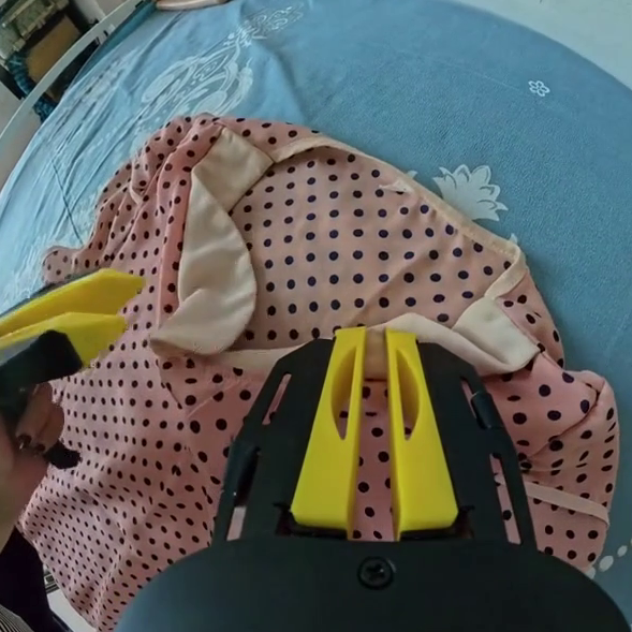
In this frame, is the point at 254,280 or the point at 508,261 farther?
the point at 254,280

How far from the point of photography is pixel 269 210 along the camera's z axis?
0.903 ft

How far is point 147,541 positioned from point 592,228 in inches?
21.10

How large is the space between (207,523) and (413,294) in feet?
0.874

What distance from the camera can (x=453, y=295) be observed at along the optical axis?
0.213 m

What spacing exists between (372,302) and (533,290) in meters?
0.127

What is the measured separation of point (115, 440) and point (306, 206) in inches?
12.18

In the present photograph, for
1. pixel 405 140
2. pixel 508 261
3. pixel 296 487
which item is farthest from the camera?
pixel 405 140

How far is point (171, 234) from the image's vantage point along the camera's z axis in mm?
274

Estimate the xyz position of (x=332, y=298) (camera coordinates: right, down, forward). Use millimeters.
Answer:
(13, -14, 242)

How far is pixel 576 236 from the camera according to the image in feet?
0.627

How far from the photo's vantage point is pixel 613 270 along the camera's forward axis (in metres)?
0.175

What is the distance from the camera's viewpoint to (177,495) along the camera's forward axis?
0.754 ft

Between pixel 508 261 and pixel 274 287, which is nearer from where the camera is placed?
pixel 508 261

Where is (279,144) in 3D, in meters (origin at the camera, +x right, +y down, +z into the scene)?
(-0.041, -0.167, 0.274)

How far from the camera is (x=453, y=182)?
233 mm

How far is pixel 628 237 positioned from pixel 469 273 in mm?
174

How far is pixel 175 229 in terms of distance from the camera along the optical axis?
275 millimetres

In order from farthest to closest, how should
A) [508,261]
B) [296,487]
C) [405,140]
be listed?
[405,140], [508,261], [296,487]

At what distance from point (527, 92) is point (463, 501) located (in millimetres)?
395

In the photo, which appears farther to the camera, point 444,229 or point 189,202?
point 189,202

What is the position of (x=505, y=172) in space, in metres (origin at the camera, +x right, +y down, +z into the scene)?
(0.166, -0.137, 0.221)

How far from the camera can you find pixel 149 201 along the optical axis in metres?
0.313
